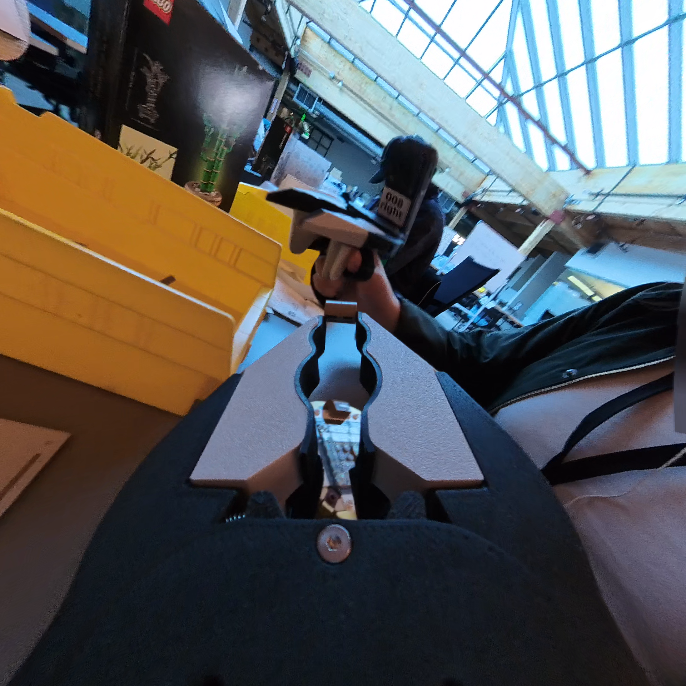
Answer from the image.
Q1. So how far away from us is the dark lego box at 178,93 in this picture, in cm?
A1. 33.9cm from the camera.

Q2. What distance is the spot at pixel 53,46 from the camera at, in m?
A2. Around 1.531m.

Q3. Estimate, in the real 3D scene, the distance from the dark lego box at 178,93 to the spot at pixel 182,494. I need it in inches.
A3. That's roughly 18.0in.

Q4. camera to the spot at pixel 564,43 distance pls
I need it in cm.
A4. Its depth is about 469.6cm.

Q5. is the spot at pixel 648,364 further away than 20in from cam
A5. nope

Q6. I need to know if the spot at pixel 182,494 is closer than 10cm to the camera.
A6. yep

